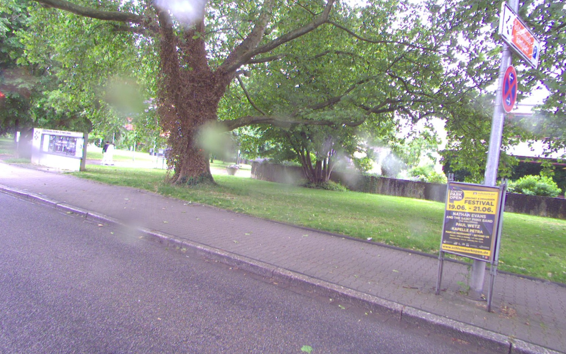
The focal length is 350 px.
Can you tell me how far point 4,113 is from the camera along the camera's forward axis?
2865 centimetres

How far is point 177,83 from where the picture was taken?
1187cm

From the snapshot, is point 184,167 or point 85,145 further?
point 85,145

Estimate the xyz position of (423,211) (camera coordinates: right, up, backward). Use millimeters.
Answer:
(6295, -1502, -15163)

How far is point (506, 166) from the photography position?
47.5 feet

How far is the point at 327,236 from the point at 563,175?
3404 centimetres

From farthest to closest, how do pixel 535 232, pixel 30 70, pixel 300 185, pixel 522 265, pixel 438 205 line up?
pixel 30 70 → pixel 300 185 → pixel 438 205 → pixel 535 232 → pixel 522 265

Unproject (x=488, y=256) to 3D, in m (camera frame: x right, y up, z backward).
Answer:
(2.60, -0.97, -4.23)

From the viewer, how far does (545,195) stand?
21.4 m

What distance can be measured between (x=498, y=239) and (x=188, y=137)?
1148cm

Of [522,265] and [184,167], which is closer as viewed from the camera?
[522,265]

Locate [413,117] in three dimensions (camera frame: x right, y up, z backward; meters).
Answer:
(5.96, 2.61, -15.49)

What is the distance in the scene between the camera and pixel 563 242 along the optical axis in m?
10.1

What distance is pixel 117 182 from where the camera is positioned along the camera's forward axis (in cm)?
1345

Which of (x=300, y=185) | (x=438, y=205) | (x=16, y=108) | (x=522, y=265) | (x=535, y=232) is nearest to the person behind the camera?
(x=522, y=265)

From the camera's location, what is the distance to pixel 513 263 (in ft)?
20.9

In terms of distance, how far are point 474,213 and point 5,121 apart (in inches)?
1513

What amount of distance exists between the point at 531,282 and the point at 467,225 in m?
2.40

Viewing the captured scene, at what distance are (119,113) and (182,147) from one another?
1129cm

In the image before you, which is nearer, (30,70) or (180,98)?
(180,98)

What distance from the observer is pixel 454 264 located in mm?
6287

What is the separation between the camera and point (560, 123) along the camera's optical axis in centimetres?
1228

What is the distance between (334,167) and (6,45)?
26.5 metres
